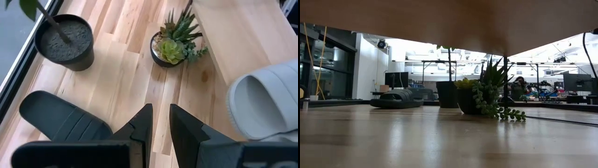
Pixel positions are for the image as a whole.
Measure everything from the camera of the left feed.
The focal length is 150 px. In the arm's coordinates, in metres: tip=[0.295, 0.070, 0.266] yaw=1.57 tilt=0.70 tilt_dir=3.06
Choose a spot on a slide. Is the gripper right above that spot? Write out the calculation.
Slide: at (61, 118)
Going straight down, the gripper lands at: (146, 131)
Error right in the image ≈ -0.189 m
Error up in the image ≈ 0.024 m
Image right, in the arm's axes = (cos(yaw), sin(yaw)) = (cos(1.57), sin(1.57)) = (0.001, 1.000)
Image up, in the arm's axes = (-sin(yaw), cos(yaw)) = (-1.000, 0.001)
Move = error right · image right + error up · image up = -0.189 · (0.001, 1.000) + 0.024 · (-1.000, 0.001) = (-0.024, -0.189) m
Target = tip + move = (0.295, 0.070) + (-0.024, -0.189) = (0.271, -0.119) m
Length of the move = √((-0.024)² + (-0.189)²) = 0.191 m
Lined up (within 0.02 m)? 0.191 ≥ 0.02, so no
